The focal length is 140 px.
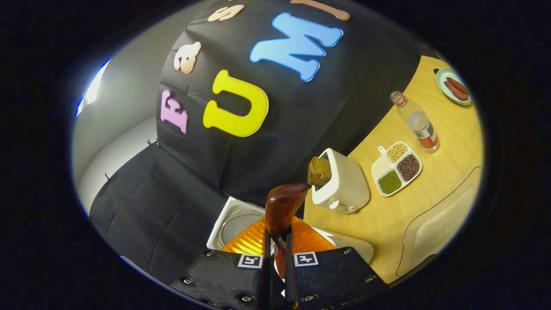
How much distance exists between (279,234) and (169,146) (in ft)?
4.32

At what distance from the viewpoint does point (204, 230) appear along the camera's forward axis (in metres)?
0.70

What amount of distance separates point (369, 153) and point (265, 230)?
0.56 metres

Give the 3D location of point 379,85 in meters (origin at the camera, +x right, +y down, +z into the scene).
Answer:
(0.459, -0.356, 0.386)

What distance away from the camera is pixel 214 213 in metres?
0.83

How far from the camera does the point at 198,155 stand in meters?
0.90

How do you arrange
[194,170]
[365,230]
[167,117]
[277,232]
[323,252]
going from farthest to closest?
[194,170] > [167,117] > [365,230] > [277,232] > [323,252]

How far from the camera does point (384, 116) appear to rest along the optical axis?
1.508 ft

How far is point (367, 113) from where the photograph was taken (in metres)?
0.49

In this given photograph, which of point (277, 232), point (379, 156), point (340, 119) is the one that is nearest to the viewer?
point (277, 232)

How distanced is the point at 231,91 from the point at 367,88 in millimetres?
619

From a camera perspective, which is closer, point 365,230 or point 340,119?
point 365,230

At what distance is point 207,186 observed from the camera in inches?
38.43

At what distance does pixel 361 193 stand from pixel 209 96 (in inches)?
32.95

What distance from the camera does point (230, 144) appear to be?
76.0cm

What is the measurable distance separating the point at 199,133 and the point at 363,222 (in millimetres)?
979

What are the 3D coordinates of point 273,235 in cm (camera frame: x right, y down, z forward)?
(-0.1, 7.6, 10.0)

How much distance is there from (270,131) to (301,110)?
0.20m

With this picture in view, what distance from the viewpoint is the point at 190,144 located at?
862mm

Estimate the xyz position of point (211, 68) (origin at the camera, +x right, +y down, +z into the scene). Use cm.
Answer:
(-32.6, -51.2, 51.0)

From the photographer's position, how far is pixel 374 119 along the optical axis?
1.627ft

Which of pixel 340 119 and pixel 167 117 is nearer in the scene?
pixel 340 119

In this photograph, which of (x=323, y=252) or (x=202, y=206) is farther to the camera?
(x=202, y=206)
